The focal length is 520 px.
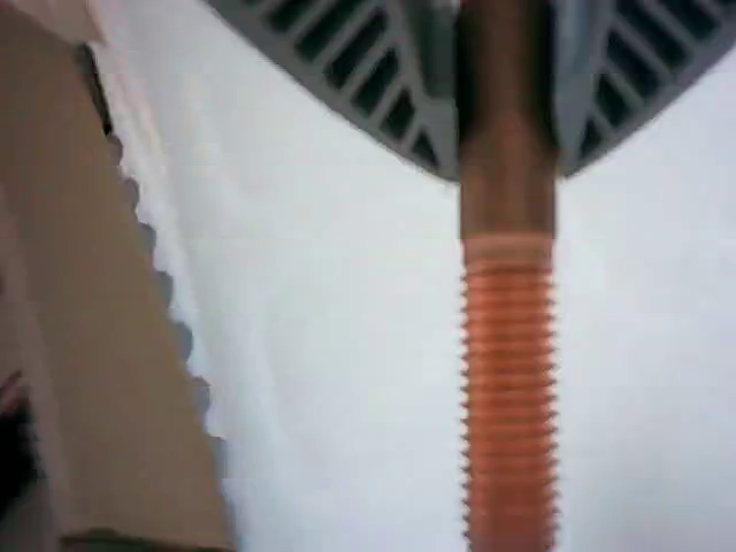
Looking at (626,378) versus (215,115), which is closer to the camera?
(215,115)

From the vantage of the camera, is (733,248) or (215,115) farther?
(733,248)

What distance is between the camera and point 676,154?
23.7cm

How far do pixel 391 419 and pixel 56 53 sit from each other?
0.599 ft

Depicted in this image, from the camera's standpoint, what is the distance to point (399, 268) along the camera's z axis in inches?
8.24

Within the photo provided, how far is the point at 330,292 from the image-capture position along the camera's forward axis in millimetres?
203

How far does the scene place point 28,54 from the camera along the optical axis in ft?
0.480

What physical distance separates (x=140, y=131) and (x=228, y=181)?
30mm

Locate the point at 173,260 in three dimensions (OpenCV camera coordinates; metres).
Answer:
(-0.062, -0.003, 0.179)

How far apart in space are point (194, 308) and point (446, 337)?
0.349ft

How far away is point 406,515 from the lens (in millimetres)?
253

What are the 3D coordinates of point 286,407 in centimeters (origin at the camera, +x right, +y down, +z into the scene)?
(-2.8, 5.6, 21.3)

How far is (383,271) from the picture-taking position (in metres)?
0.207

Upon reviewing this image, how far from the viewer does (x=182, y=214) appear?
0.576ft

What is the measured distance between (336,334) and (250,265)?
0.046 metres

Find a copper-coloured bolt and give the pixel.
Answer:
[507,344]

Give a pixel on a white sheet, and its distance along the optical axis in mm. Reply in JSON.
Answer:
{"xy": [346, 344], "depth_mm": 213}

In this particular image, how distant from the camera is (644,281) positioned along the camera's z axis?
0.254 m
